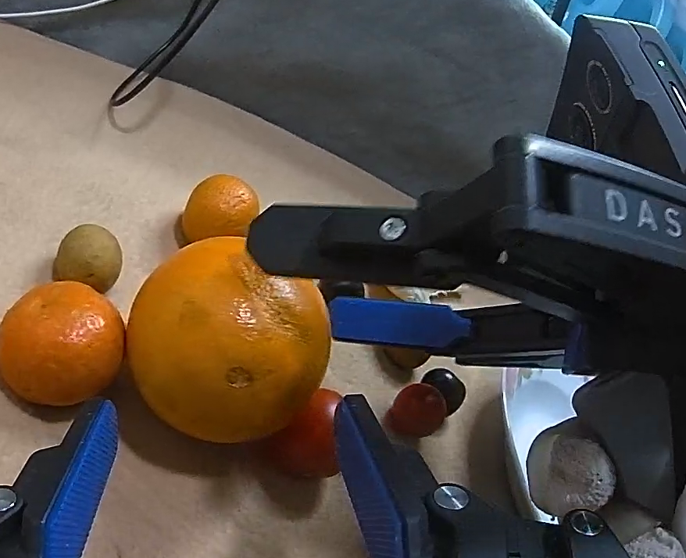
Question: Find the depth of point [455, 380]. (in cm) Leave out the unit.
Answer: 23.4

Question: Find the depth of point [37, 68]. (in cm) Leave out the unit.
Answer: 22.1

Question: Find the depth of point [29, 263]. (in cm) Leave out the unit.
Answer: 14.9

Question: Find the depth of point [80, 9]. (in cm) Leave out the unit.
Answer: 24.9

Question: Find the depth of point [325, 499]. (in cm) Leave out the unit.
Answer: 16.5

